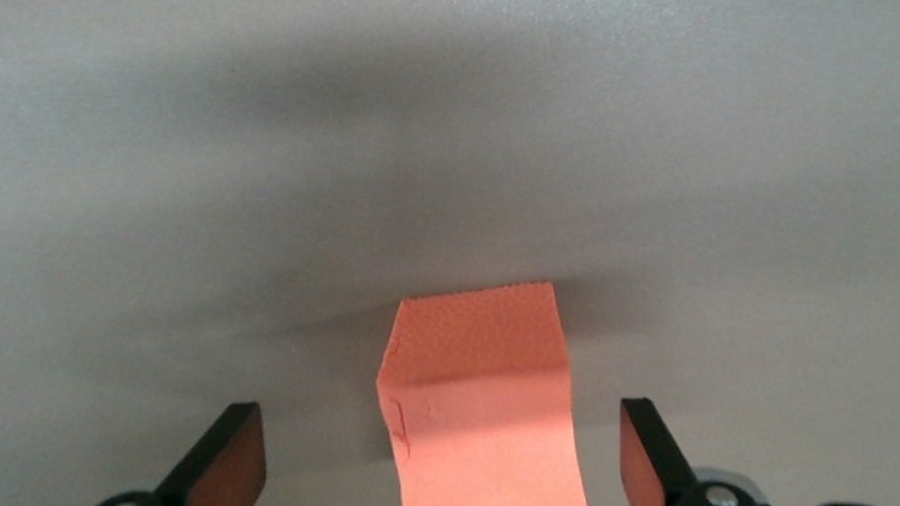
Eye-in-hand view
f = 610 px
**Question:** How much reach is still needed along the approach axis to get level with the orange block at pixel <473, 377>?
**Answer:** 12 millimeters

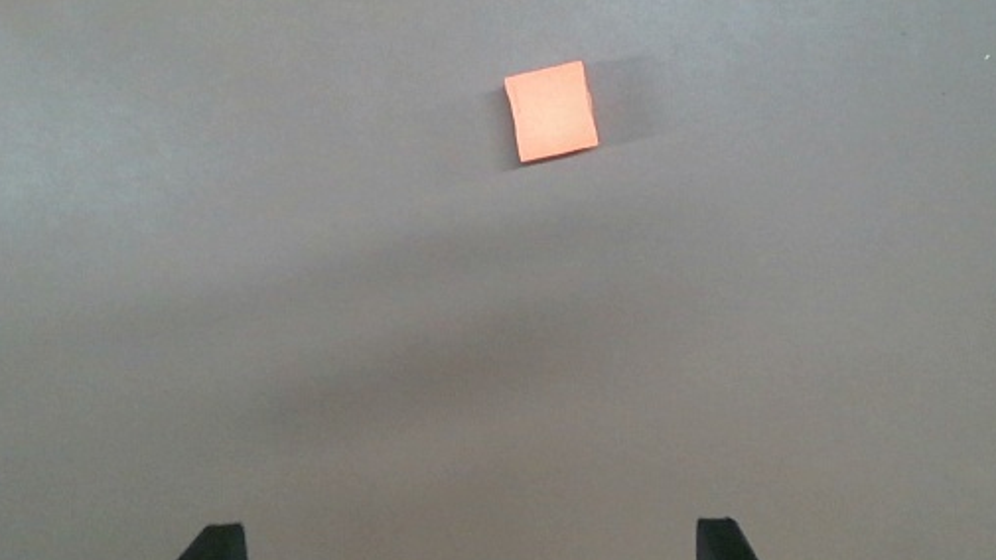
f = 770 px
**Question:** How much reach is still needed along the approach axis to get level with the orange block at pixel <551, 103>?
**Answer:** 414 millimeters

